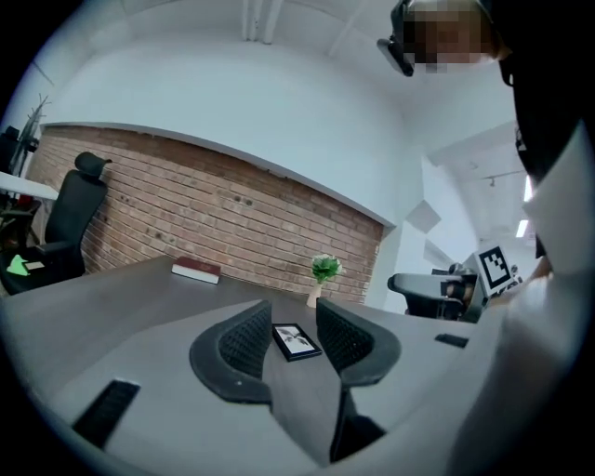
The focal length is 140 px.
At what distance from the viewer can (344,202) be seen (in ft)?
2.995

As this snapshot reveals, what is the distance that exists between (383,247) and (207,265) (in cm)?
126.9

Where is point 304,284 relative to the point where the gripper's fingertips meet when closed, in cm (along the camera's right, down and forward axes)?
(5.1, 27.6, 78.5)

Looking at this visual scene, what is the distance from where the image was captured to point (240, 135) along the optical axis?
0.657 m

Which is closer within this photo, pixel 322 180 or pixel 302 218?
pixel 322 180

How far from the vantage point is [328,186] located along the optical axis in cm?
80.5

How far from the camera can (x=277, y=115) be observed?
717 mm

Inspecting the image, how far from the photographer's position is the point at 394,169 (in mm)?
1006

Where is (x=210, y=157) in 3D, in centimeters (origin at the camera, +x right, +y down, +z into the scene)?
(-53.1, -48.2, 73.3)

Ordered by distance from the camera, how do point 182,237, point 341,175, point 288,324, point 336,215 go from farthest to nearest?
point 336,215 > point 341,175 > point 182,237 > point 288,324

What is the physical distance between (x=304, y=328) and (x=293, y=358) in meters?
0.189

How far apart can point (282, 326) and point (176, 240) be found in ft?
2.458

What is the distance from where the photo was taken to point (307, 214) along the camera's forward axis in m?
0.911

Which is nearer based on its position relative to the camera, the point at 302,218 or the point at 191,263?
the point at 191,263

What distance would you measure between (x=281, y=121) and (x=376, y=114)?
101.6 centimetres

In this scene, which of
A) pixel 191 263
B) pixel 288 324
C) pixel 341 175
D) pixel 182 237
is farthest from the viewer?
pixel 341 175

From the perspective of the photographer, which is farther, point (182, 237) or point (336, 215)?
point (336, 215)

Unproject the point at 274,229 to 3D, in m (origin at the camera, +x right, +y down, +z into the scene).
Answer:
(-0.127, -0.032, 0.847)

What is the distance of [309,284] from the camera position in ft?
2.969

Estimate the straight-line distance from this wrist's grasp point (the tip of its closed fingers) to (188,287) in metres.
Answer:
0.568

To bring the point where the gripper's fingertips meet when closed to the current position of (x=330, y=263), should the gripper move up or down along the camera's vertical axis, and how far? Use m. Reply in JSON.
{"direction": "down", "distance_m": 0.098}

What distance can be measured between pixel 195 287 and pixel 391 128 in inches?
77.15

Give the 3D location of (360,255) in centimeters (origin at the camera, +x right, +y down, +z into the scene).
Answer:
(51.0, 16.4, 103.8)

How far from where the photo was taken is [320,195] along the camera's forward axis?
942mm

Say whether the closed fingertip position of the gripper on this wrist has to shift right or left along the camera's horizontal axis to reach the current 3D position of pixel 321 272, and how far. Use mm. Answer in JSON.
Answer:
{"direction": "right", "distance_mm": 118}

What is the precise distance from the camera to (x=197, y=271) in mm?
553
